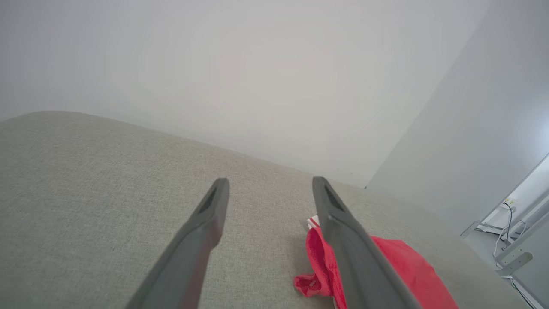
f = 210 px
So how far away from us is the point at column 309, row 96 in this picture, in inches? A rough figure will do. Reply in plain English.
Along the camera's viewing axis, the point at column 309, row 96 is 25in out.
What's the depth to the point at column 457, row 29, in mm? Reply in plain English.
The camera sees the point at column 457, row 29 at a depth of 596mm.
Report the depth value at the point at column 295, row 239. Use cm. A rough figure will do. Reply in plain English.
The range from the camera to the point at column 295, row 239 is 27cm.
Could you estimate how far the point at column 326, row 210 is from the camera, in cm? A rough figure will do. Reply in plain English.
The point at column 326, row 210 lies at roughly 8cm from the camera.
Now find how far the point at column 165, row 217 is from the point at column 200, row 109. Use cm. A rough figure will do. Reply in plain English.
Going straight from the point at column 200, row 109 to the point at column 165, row 217 covers 40cm.
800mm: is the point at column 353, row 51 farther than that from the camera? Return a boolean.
False
